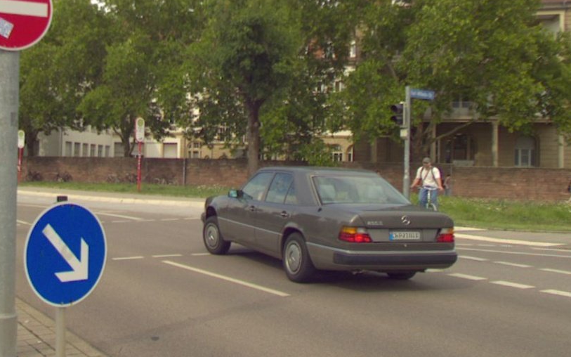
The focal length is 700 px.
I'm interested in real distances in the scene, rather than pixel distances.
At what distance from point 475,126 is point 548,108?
11.4 m

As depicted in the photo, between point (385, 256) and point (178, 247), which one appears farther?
point (178, 247)

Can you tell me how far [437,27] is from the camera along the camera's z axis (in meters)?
42.4

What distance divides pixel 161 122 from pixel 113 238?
44444mm

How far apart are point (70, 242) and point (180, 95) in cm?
3602

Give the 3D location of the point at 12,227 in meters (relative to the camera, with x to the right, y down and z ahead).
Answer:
(-6.09, 1.09, 14.97)

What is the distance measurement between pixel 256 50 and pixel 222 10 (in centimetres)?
269

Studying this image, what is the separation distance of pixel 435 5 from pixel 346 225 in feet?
156

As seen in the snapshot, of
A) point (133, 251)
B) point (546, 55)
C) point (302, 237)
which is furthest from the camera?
point (546, 55)

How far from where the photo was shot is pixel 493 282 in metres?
9.62

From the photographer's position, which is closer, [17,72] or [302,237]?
[302,237]

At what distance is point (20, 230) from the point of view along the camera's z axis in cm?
1427

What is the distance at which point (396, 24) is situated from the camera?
2006 inches

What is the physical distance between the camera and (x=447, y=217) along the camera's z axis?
26.7 ft

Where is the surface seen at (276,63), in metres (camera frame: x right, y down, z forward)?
(-0.50, -4.99, 31.65)

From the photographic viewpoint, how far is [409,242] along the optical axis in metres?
7.95

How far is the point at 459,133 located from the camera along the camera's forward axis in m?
61.7

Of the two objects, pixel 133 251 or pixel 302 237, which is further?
pixel 133 251

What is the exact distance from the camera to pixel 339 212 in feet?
26.8

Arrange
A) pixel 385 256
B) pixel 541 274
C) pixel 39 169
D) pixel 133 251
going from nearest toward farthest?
pixel 385 256 → pixel 541 274 → pixel 133 251 → pixel 39 169

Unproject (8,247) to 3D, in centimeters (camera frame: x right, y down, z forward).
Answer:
(-475, 118, 1150)

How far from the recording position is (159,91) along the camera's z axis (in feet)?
156

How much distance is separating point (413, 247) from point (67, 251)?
5923 millimetres
